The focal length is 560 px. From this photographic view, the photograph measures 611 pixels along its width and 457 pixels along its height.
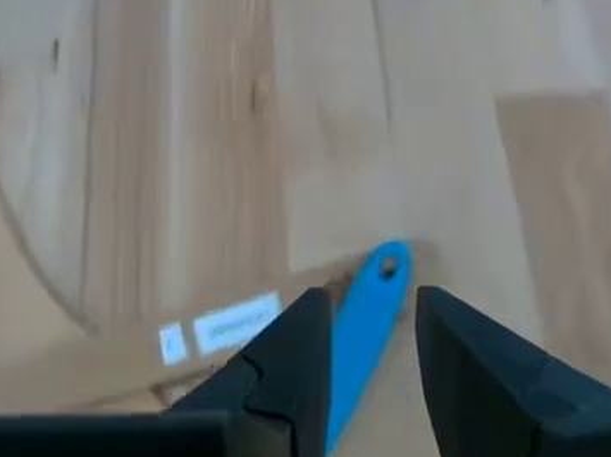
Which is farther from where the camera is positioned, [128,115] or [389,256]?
[128,115]

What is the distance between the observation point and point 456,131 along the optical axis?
0.218 meters

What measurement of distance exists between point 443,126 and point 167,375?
0.456ft

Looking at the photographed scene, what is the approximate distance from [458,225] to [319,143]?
0.062 metres

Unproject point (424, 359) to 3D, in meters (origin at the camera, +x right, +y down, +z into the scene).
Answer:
(0.021, 0.023, 0.098)

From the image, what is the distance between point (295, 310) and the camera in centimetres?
9.3

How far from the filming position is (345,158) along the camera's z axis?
0.711ft

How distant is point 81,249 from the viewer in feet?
0.690

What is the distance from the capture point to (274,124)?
8.78 inches

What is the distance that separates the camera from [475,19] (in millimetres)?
234

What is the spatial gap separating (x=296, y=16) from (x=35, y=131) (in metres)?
0.118

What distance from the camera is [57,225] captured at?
0.702ft

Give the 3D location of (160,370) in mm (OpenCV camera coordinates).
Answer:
(-50, 49, 195)

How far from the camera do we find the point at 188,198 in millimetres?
215

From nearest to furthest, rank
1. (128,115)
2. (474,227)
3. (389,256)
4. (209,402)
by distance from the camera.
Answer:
1. (209,402)
2. (389,256)
3. (474,227)
4. (128,115)

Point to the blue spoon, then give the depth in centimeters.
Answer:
(364, 329), 17.7 centimeters

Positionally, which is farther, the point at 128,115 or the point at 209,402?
the point at 128,115

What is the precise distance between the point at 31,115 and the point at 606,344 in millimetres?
236
